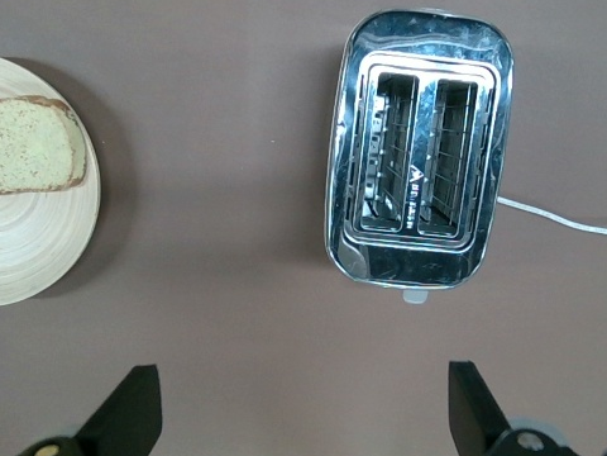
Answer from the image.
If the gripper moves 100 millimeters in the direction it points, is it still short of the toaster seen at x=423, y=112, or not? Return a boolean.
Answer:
True
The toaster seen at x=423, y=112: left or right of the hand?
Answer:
Right, judging by the image.
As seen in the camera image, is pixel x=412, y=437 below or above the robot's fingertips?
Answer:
Pixel x=412, y=437 appears below the robot's fingertips in the camera image.
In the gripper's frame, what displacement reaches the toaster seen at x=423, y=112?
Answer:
Go 88 millimeters right, 99 millimeters up and 275 millimeters forward.
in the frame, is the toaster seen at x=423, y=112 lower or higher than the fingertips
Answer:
The toaster seen at x=423, y=112 is higher in the frame.
